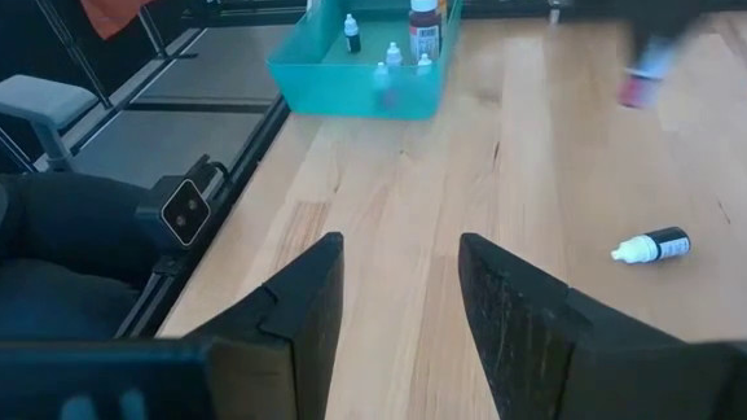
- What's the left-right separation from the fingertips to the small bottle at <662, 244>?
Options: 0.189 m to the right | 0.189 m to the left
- 0.189 m to the right
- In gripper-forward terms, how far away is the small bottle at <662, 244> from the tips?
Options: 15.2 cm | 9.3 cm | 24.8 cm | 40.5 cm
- 15.2 cm
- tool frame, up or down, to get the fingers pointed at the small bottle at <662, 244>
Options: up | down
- down
